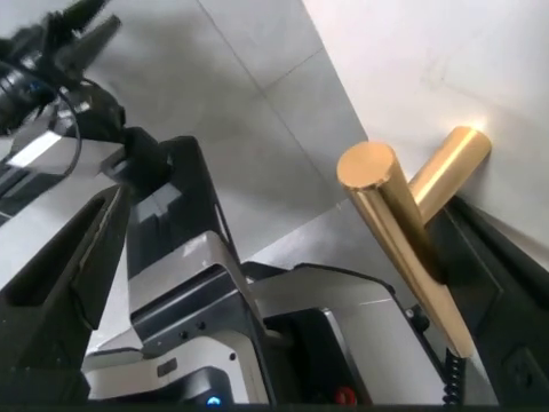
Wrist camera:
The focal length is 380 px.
If you stretched a string from the surface at (36,237) straight to the surface at (278,168), how long would it be in centimetres?
about 49.9 cm
How far does the surface at (304,119) lie from the point of view of this shot in centimetres?
about 74.2 cm
Of the two, the surface at (327,141) and the surface at (208,259), which is closest to the camera?
the surface at (208,259)
The surface at (208,259) is how far from the surface at (253,102) in centimetres?
about 35.8 cm
